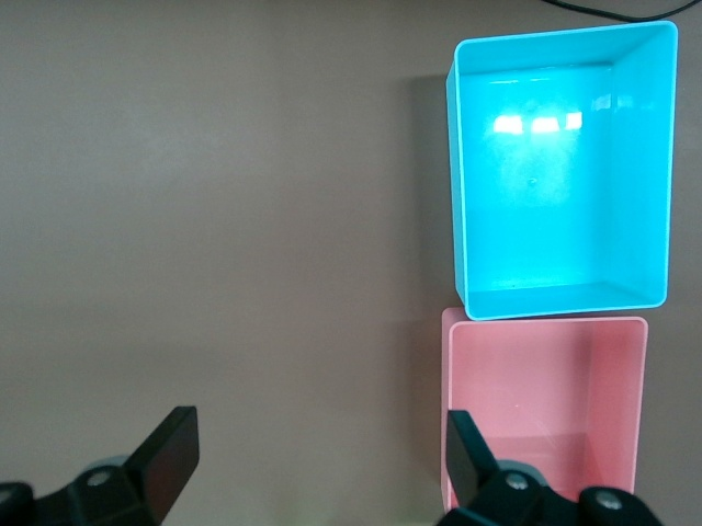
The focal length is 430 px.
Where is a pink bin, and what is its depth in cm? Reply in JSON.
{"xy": [550, 389], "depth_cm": 62.8}
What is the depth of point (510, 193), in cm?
58.5
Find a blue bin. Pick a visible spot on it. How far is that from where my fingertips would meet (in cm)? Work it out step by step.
Where the fingertips would meet: at (325, 419), depth ~ 16.4 cm
Blue bin: at (562, 114), depth ~ 56.6 cm
Forward = object depth - fingertip depth = 56.6 - 16.4 = 40.2 cm
Right of the fingertips ~ 29.1 cm
Down from the fingertips ~ -26.2 cm
Distance = sqrt(forward**2 + right**2 + down**2) = sqrt(40.2**2 + 29.1**2 + (-26.2)**2) = 56.1 cm
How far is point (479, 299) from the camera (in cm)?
57.6
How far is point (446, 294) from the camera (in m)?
0.608
